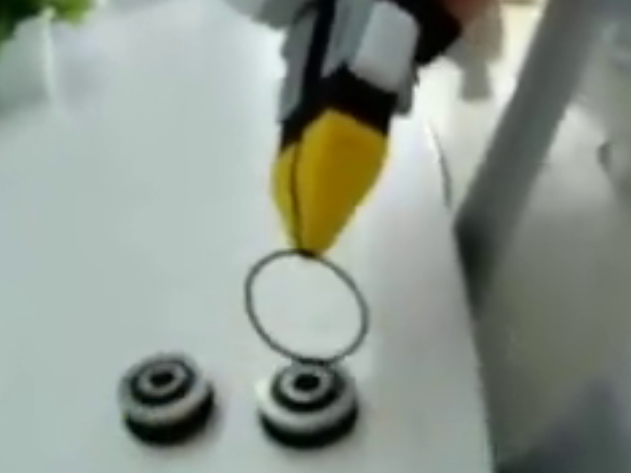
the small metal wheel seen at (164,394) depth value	9 in.
